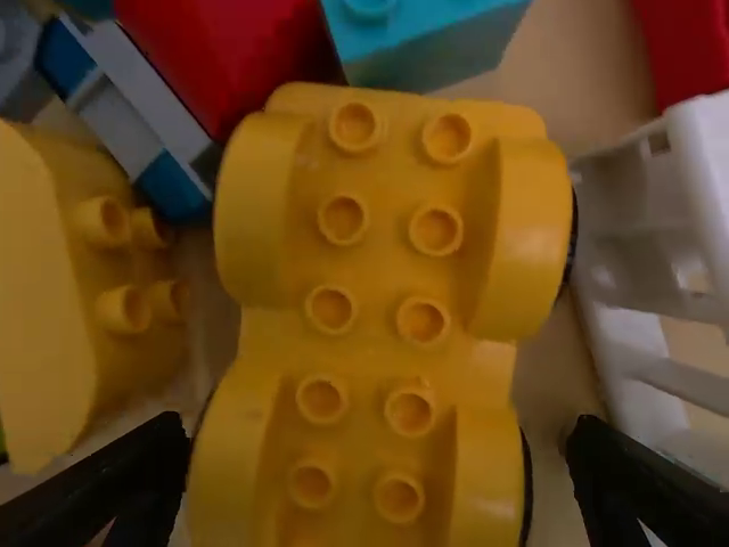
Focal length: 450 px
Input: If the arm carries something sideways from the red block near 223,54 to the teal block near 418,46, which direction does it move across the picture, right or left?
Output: right
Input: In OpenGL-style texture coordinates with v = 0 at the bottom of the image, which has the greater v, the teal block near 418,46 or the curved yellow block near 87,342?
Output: the teal block
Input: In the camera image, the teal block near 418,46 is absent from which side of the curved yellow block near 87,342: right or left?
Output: left
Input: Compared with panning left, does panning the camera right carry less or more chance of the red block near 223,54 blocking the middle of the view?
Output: less
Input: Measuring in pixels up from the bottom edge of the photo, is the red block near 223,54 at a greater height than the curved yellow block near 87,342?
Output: yes
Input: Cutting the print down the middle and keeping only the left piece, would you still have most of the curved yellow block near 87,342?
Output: yes
